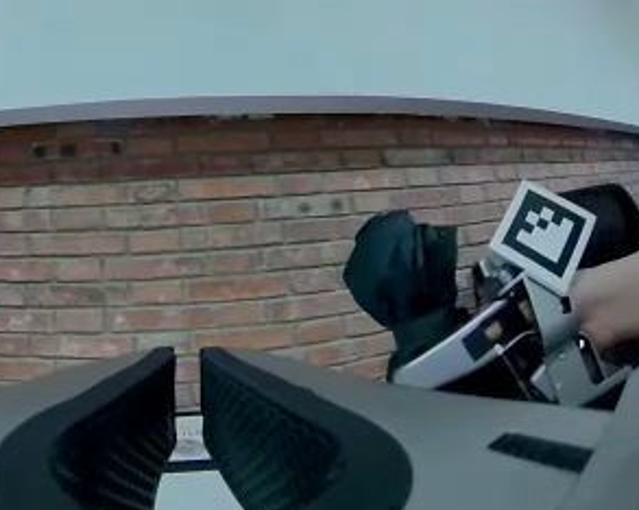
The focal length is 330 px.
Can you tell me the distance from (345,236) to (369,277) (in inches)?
20.57

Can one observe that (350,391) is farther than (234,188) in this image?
No

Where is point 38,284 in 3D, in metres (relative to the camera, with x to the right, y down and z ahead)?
(-0.588, 0.094, 0.545)

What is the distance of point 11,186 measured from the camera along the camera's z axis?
1.677 feet

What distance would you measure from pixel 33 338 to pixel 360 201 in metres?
0.844

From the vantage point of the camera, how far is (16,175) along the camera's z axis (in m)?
0.515

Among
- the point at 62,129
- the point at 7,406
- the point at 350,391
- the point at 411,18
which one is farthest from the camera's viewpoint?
the point at 411,18

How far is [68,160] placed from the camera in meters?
0.569

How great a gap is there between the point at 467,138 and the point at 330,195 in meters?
0.532

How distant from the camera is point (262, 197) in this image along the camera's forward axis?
0.760 metres

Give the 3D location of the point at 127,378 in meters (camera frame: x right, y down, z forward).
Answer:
(-0.049, 0.037, 0.080)

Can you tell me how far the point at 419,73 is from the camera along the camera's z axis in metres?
0.801

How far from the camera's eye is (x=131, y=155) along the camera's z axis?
633 millimetres

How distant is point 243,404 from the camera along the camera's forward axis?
92 mm

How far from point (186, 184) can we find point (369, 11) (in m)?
0.648

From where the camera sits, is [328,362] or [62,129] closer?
[62,129]

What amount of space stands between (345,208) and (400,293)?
1.816 ft

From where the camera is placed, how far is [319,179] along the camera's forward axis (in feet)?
2.688

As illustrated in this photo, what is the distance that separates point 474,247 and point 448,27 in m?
0.626

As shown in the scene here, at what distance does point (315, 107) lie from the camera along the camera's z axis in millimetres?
737

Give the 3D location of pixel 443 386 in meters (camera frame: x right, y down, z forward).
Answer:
(0.098, 0.100, 0.266)

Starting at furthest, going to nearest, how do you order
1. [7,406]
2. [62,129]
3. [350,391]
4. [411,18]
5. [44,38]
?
[411,18]
[62,129]
[44,38]
[350,391]
[7,406]

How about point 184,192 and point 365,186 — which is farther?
point 365,186
